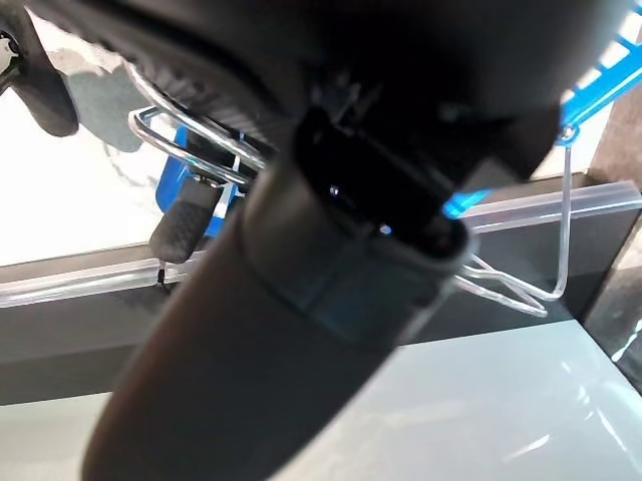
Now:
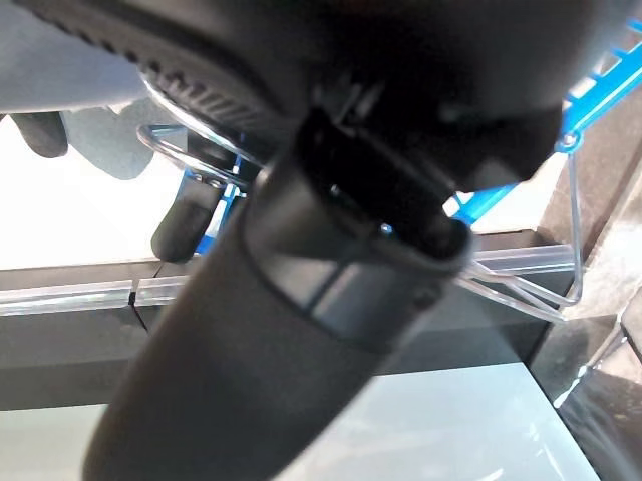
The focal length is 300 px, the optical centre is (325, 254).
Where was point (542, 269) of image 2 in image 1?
[600, 211]
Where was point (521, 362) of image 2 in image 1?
[573, 319]
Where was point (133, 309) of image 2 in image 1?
[163, 286]
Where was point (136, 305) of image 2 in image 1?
[166, 282]
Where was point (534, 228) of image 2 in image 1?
[584, 171]
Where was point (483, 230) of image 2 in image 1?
hidden
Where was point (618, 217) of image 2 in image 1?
out of view
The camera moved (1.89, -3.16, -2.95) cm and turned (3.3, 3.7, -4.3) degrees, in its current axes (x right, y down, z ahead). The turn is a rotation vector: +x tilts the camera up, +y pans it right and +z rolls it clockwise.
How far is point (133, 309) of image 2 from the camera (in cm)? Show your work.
Match in image 1: (163, 286)
Lens distortion: small
Corrected for the turn = (163, 286) rotated by (-3.3, -3.7, 4.3) degrees = (133, 292)
Disparity in y = 292 - 309 = -17 px
Pixels from centre = 292 - 254 = 38 px
Depth = (focal length * move down - pixels from centre * move ahead) / disparity = (300 * (-3.16) - 38 * (-2.95)) / (-17) = (-948 - (-112.1)) / (-17) = -835.9 / (-17) = 49.2 cm
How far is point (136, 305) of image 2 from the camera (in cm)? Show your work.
Match in image 1: (166, 282)
Lens distortion: small
Corrected for the turn = (166, 282) rotated by (-3.3, -3.7, 4.3) degrees = (137, 288)
Disparity in y = 288 - 305 = -17 px
Pixels from centre = 288 - 254 = 34 px
Depth = (focal length * move down - pixels from centre * move ahead) / disparity = (300 * (-3.16) - 34 * (-2.95)) / (-17) = (-948 - (-100.3)) / (-17) = -847.7 / (-17) = 49.9 cm
